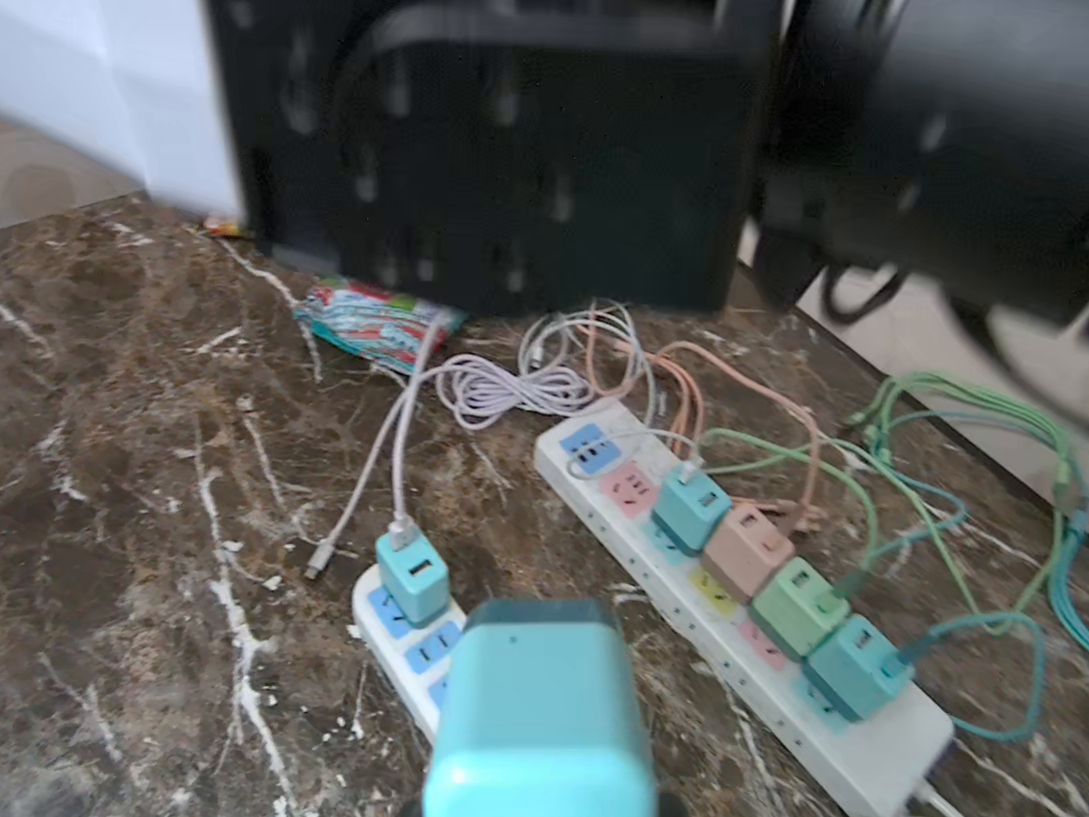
**Question:** If the photo were rotated 180 degrees, which side of the small white power strip at column 414, row 650 would the teal plug at column 855, row 667 be on, right or left?
a) left
b) right
**Answer:** a) left

**Question:** Should a rope on the teal plug at column 855, row 667 be pulled leftwards to centre it in the frame?
a) no
b) yes
**Answer:** b) yes

**Question:** Sorting objects by depth in ascending order, with depth measured from the camera, which comes last, the teal charger at column 540, row 754 or the small white power strip at column 414, row 650?
a) the small white power strip
b) the teal charger
**Answer:** a) the small white power strip

